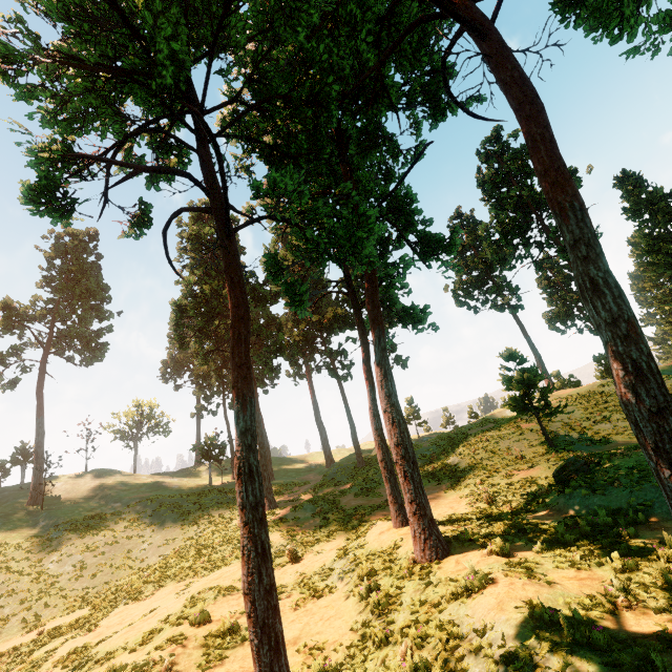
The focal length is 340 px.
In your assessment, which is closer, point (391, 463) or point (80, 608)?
point (391, 463)

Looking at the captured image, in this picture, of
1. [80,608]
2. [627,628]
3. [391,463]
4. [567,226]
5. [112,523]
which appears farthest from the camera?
[112,523]

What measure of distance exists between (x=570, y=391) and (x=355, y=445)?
23123 millimetres

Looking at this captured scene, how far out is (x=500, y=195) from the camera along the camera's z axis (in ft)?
120

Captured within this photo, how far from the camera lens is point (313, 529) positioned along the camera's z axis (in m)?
18.8

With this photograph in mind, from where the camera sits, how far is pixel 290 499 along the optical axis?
28.6 metres

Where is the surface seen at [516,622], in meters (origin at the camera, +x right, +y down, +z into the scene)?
(3.23, 5.13, 6.02)

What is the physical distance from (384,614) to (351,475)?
910 inches

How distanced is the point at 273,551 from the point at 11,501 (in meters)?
38.3

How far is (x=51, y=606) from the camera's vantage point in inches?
795

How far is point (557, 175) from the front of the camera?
732 cm

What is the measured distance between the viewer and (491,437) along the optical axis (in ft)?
83.7

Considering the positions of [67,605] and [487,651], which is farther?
[67,605]

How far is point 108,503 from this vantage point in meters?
32.6

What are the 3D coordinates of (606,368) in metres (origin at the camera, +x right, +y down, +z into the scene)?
(40.61, 4.81, 50.47)

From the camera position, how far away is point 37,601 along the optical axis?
66.9 ft

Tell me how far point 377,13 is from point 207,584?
24.5 m

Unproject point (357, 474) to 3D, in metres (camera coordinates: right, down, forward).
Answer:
(2.00, 12.83, 31.22)

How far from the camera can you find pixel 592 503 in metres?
11.8

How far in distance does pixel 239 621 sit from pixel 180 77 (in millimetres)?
15428

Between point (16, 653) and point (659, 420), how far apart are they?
26.9 m

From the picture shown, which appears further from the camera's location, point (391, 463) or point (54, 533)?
point (54, 533)

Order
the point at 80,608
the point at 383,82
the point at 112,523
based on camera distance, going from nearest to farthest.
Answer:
the point at 383,82, the point at 80,608, the point at 112,523
